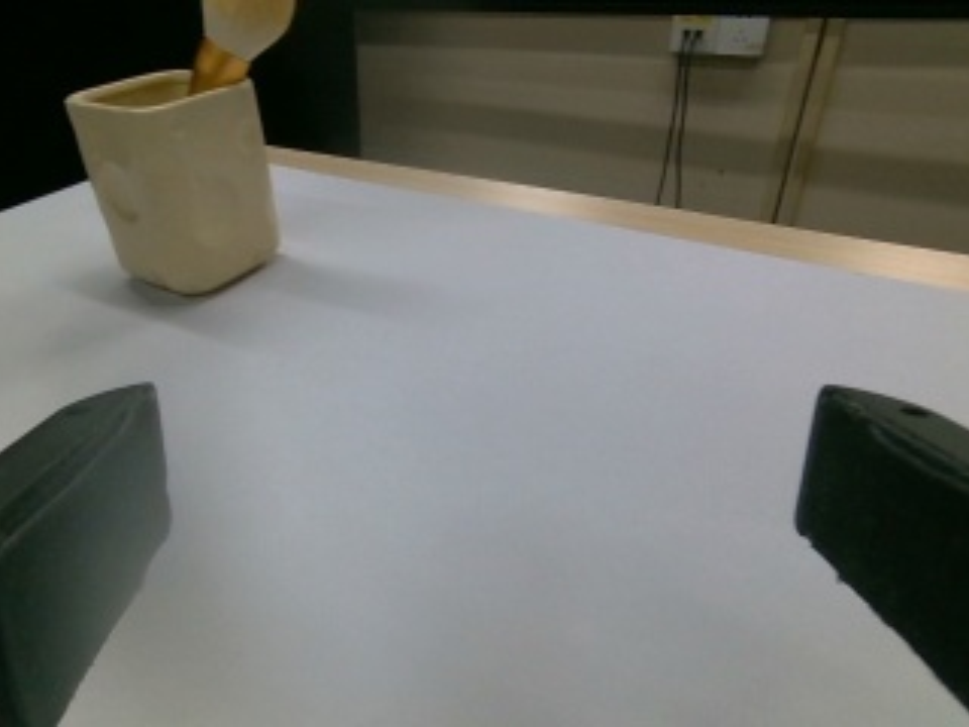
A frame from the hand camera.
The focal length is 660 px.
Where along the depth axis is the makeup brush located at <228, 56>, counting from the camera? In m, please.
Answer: 0.350 m
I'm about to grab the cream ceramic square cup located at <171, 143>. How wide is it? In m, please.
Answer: 0.093 m
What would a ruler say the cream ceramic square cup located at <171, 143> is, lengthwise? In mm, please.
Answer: 136 mm
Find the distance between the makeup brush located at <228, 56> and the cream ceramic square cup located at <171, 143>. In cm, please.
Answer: 6.0 cm
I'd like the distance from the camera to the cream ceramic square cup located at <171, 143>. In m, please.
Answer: 0.333 m
